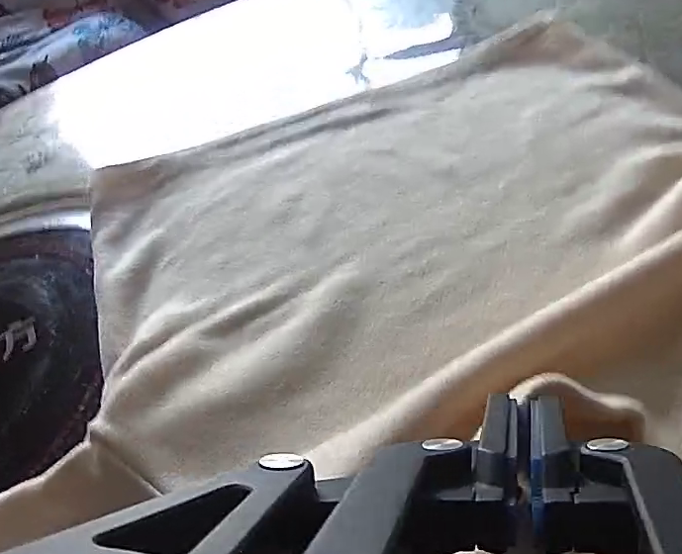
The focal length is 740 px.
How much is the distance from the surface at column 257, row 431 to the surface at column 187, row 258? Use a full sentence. The Euclidean distance from the surface at column 257, row 431 to the surface at column 187, row 258 measures 0.115 m.
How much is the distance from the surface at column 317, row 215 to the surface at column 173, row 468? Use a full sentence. The Euclidean distance from the surface at column 317, row 215 to the surface at column 173, row 468 measures 0.138 m.
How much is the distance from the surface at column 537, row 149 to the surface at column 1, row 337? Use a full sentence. The Euclidean distance from the surface at column 537, row 149 to the surface at column 1, row 337 measures 0.263 m.
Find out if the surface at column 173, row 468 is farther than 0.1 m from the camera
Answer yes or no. yes
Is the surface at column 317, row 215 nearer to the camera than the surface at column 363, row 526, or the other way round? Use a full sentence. Between the surface at column 363, row 526 and the surface at column 317, row 215, the lens is nearest to the surface at column 363, row 526.
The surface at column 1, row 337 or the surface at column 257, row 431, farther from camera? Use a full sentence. Of the surface at column 1, row 337 and the surface at column 257, row 431, the more remote from the camera is the surface at column 1, row 337.
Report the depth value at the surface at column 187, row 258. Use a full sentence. From where the picture was taken, the surface at column 187, row 258 is about 0.317 m away.
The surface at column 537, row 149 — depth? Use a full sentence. The distance from the camera to the surface at column 537, row 149 is 0.314 m.
